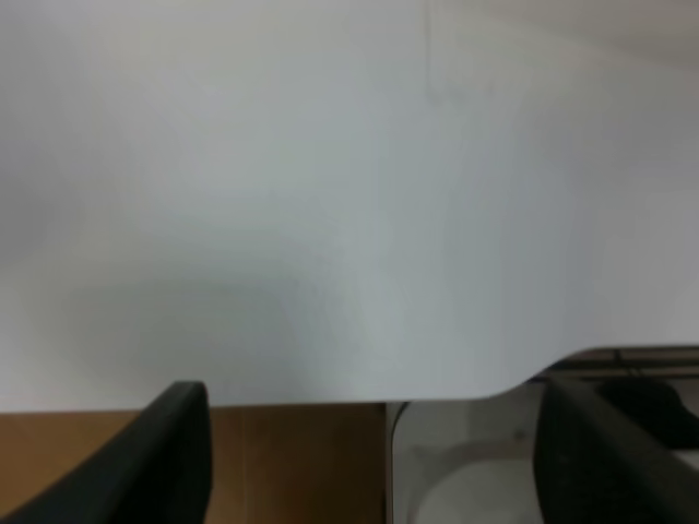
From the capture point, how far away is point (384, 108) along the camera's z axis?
0.286 meters

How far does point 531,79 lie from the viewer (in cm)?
28.3

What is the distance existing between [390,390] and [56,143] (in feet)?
0.601

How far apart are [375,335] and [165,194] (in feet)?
0.367

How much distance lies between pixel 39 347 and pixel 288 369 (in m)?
0.113

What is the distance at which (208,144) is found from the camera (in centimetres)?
29.0

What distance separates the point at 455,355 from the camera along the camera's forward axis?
29.9 centimetres

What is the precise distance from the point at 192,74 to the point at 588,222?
7.16 inches

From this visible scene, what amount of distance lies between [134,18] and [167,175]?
0.219 ft

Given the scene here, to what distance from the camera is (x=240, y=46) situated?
0.932 ft

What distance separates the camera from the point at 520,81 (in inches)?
11.14

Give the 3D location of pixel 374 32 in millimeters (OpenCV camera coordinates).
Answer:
(11, -95, 282)

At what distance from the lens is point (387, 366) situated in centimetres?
30.0

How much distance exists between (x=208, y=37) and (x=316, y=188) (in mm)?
78

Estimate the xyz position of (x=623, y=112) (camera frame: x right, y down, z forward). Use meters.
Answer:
(0.116, -0.061, 0.284)

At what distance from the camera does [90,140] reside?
0.955 ft

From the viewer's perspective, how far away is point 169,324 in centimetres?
30.1

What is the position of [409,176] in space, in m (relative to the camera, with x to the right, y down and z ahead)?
(0.026, -0.036, 0.289)
